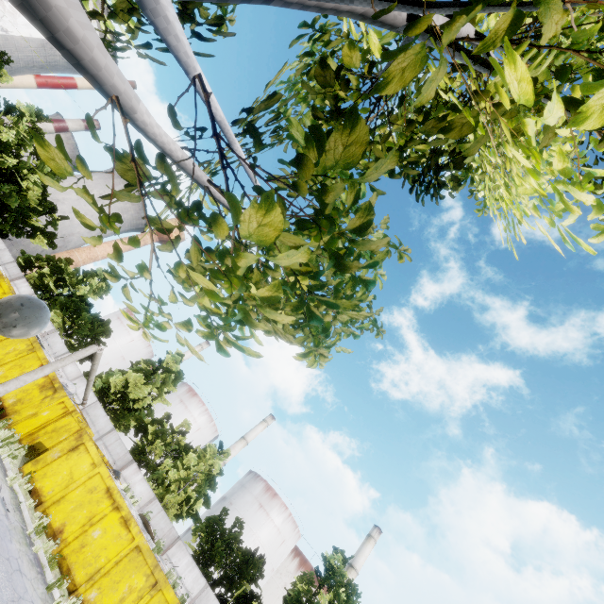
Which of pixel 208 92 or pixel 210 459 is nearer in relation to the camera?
pixel 208 92

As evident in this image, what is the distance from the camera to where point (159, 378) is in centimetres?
2673

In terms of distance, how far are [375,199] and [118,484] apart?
1846 cm

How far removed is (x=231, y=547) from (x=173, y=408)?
35066 millimetres

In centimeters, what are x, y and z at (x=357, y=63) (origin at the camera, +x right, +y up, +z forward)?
(57, 246, 312)

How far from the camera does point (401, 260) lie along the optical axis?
9.88 ft

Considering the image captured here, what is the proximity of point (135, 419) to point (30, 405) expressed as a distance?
1336 centimetres

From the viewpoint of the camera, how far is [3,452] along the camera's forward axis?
481 inches

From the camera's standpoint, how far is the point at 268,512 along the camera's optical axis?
147ft

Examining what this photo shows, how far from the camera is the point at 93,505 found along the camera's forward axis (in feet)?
42.1

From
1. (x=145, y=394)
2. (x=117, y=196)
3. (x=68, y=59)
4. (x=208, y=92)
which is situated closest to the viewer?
(x=68, y=59)

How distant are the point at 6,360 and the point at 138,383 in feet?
32.9

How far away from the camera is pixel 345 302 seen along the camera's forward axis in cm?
208

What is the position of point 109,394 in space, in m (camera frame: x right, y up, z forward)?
(-15.27, -7.28, 23.89)

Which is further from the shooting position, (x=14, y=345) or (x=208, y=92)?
(x=14, y=345)

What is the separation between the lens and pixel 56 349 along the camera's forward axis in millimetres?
25391

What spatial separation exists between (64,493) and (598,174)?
62.6 ft

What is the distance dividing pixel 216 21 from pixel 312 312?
229 centimetres

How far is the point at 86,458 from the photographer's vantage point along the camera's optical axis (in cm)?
1400

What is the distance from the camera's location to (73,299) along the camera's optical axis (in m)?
30.8

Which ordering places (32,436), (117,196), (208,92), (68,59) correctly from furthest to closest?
(32,436) → (117,196) → (208,92) → (68,59)

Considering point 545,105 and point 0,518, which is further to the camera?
point 0,518

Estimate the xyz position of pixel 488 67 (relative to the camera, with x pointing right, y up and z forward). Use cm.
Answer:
(141, 177, 228)
